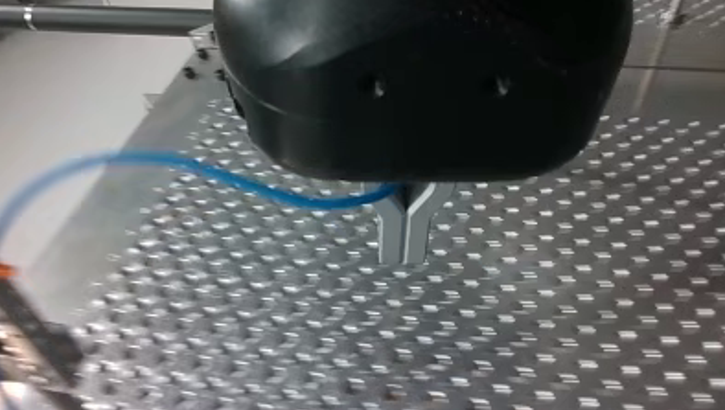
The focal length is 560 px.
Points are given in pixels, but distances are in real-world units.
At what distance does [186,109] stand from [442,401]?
1.000 feet

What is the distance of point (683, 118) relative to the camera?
1.312 feet

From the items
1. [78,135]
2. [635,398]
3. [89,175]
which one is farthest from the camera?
[78,135]

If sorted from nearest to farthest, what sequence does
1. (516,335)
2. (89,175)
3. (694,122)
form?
(516,335), (694,122), (89,175)

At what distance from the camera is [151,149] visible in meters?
0.410

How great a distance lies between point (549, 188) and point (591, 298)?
0.085m

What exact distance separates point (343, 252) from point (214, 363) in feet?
0.313

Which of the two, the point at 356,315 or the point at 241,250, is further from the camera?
the point at 241,250

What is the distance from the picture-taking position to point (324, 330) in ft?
0.963

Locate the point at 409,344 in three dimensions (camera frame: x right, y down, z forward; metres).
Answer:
(0.024, 0.072, 0.285)

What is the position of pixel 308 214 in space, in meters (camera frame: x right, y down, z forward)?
(-0.035, 0.006, 0.354)

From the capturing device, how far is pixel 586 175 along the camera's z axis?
14.42 inches

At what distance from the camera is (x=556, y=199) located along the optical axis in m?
0.352

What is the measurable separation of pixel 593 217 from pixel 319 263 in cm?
16.7

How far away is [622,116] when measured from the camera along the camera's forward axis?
40.5 cm

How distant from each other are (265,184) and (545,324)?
0.645ft

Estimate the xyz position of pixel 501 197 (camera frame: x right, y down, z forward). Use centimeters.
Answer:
(8.8, -0.5, 35.6)

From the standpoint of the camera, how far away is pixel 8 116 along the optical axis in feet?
5.388

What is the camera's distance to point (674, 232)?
0.327 meters

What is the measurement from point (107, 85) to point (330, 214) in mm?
1598

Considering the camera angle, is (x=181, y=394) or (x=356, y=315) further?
(x=356, y=315)

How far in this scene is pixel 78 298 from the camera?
32.2 centimetres

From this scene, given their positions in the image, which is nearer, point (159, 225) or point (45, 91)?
point (159, 225)
